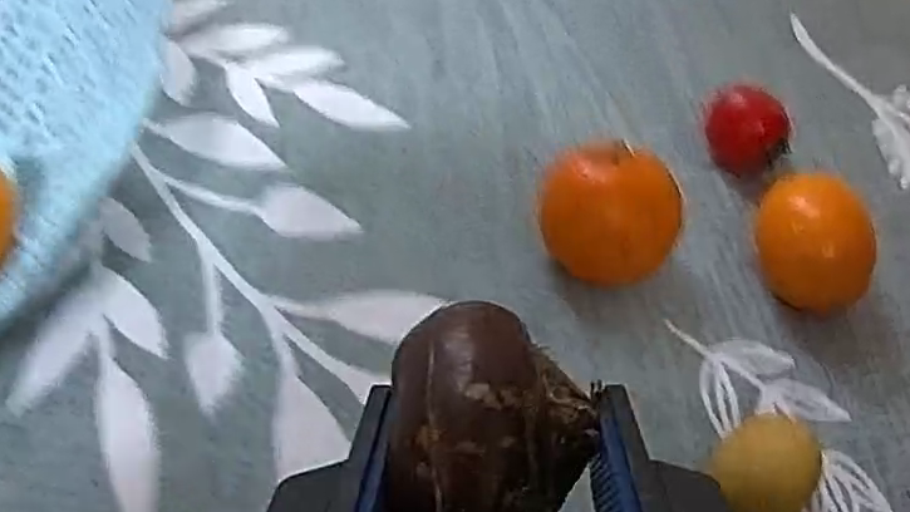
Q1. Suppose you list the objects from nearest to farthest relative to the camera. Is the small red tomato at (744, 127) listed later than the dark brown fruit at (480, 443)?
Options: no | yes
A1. yes

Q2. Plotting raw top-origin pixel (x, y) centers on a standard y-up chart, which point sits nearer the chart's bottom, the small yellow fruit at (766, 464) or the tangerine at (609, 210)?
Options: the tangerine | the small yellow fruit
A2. the tangerine

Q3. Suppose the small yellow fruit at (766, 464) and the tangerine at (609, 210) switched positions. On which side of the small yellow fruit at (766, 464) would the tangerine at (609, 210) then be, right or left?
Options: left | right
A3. right

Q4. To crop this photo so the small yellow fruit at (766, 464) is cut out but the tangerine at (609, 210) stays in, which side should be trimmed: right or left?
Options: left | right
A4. right

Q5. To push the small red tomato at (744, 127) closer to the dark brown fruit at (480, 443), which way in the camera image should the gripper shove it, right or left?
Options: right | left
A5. left

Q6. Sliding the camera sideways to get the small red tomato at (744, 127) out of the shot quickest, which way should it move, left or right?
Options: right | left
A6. left

